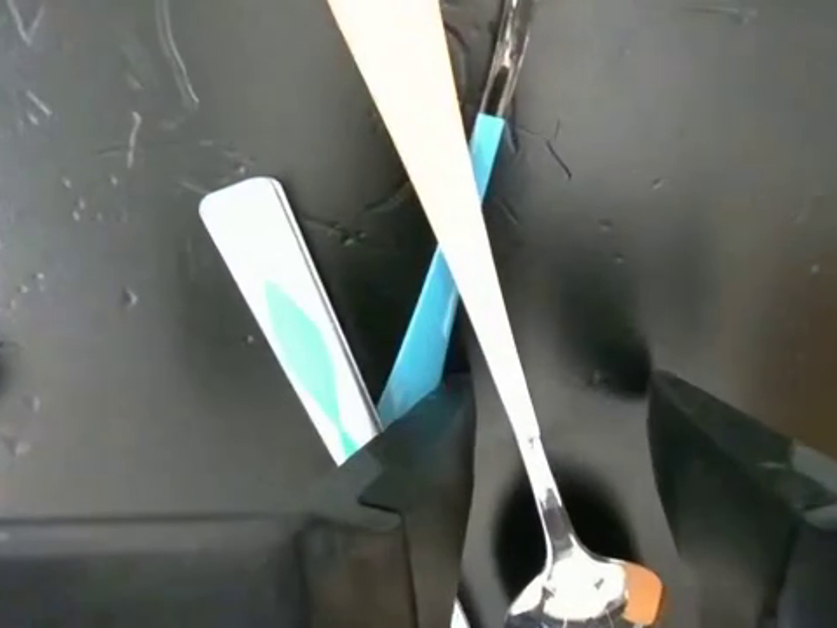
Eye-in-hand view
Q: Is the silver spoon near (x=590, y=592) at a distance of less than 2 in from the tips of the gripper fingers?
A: Yep.
